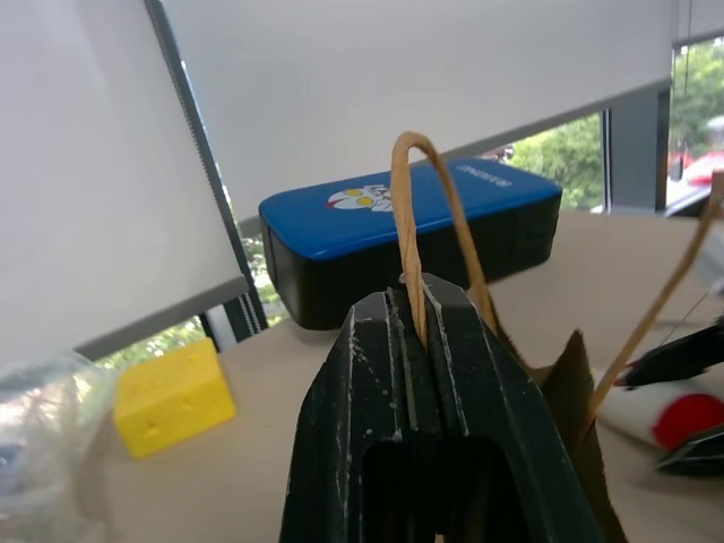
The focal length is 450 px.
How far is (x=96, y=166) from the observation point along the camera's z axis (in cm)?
54.1

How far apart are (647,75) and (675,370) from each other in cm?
125.9

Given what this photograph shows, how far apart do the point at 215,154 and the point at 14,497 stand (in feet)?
1.659

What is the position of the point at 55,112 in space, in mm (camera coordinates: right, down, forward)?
(-360, -186, 510)

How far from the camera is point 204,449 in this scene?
14.89 inches

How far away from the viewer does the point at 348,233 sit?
17.42 inches

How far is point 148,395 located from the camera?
1.245 feet

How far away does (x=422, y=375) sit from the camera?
6.5 centimetres

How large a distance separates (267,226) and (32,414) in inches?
10.68

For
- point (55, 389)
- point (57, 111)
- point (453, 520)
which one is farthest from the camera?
point (57, 111)

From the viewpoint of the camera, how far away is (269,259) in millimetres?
534

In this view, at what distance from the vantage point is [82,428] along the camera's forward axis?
0.345 metres

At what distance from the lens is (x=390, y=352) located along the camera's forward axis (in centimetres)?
6.6

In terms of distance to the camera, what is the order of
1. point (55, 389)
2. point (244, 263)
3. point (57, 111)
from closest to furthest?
point (55, 389), point (57, 111), point (244, 263)

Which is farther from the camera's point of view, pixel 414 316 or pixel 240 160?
pixel 240 160

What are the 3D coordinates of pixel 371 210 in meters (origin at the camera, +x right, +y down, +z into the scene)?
(0.007, -0.067, 0.488)

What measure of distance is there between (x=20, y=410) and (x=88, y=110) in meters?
0.360

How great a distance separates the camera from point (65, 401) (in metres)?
0.354

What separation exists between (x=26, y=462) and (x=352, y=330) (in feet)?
1.138

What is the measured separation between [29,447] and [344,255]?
0.287 metres

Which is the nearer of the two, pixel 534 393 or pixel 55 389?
pixel 534 393

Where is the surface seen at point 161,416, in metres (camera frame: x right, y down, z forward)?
(-0.174, 0.123, 0.375)
